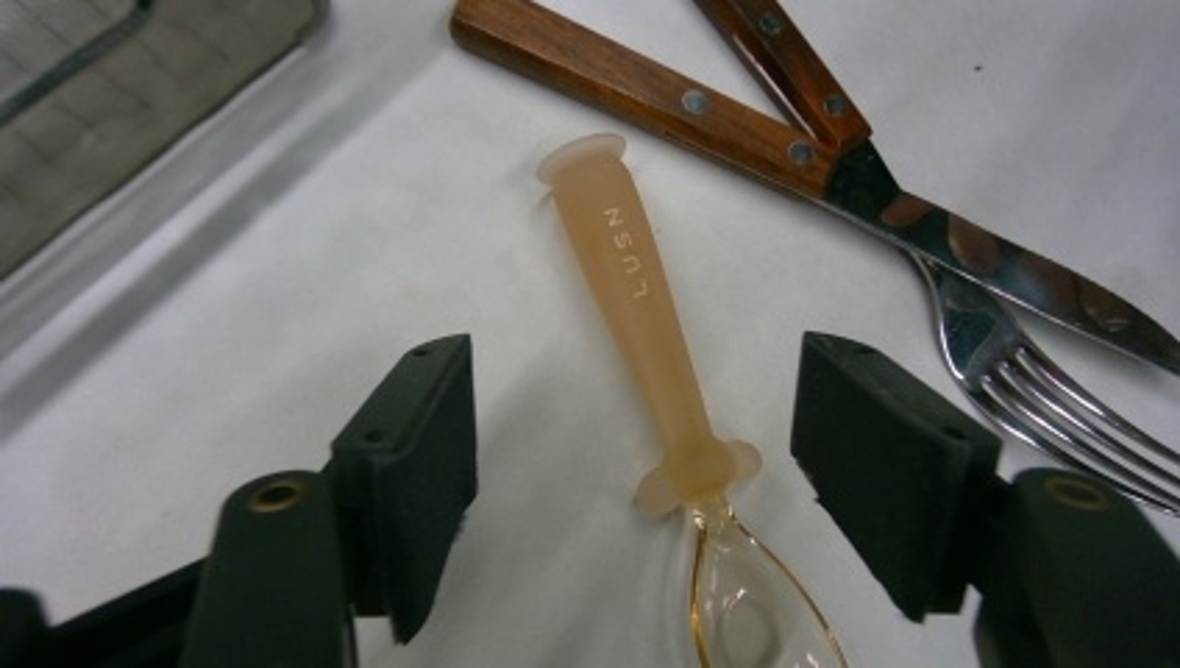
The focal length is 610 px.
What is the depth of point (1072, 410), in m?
0.15
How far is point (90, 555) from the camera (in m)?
0.11
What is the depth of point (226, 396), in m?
0.12
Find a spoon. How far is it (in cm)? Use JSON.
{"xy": [755, 619], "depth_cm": 12.8}
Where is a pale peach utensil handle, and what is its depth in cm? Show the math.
Location: (583, 171)
Edge pixels: (609, 331), (675, 308)
Apparent size = √((675 − 609)² + (331 − 308)²) = 70 px
Actual size ≈ 1.6 cm
Distance from the camera = focal length × actual size ÷ apparent size = 610 × 1.6 ÷ 70 = 13.9 cm
